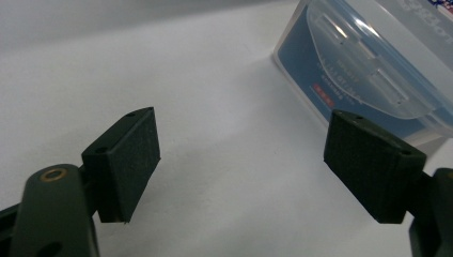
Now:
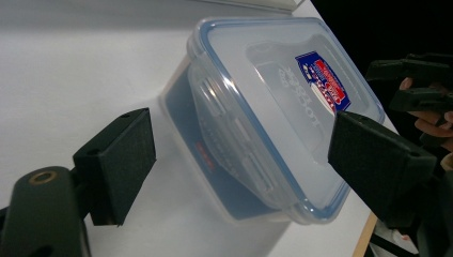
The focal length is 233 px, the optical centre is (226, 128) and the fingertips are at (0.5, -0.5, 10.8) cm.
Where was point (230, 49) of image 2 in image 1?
out of view
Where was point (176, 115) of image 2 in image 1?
[291, 64]
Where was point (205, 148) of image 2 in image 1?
[324, 86]
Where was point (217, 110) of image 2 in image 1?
[338, 39]
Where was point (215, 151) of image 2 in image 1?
[336, 84]
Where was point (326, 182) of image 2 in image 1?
out of view
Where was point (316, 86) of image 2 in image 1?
[444, 7]
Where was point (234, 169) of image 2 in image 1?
[358, 96]
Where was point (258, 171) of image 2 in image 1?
[387, 85]
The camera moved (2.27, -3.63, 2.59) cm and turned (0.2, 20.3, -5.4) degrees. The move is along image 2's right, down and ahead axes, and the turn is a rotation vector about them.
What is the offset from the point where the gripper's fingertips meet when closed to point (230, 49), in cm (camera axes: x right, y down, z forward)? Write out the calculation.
Same point in image 1: out of view, so can't triangulate
Estimated depth ≈ 12.7 cm
Right of the camera = (x - centre x) · depth / focal length = (230 - 226) · 12.7 / 233 = 0.2 cm
Down from the camera = (y - centre y) · depth / focal length = (49 - 128) · 12.7 / 233 = -4.3 cm
Offset = (right, down, depth) - fingertips = (0.2, -4.3, 12.7) - (0.5, -0.5, 10.8) = (-0.3, -3.8, 1.9) cm
Between the fingers? no
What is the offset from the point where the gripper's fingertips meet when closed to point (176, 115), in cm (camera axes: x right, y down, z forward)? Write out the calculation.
Same point in image 1: (291, 64)
Lens distortion: small
With the camera's turn undone = (291, 64) rotated by (-0.2, -20.3, 5.4) degrees = (212, 70)
Disparity in y = 70 - 115 = -45 px
Pixels from centre = 70 - 128 = -58 px
Depth = (focal length · move down - pixels from centre · move ahead) / disparity = (233 · (-3.63) - (-58) · 2.59) / (-45) = (-845.79 - (-150.22)) / (-45) = -695.57 / (-45) = 15.5 cm
Right of the camera = (x - centre x) · depth / focal length = (176 - 226) · 15.5 / 233 = -3.3 cm
Down from the camera = (y - centre y) · depth / focal length = (115 - 128) · 15.5 / 233 = -0.9 cm
Offset = (right, down, depth) - fingertips = (-3.3, -0.9, 15.5) - (0.5, -0.5, 10.8) = (-3.8, -0.4, 4.7) cm
Between the fingers? no
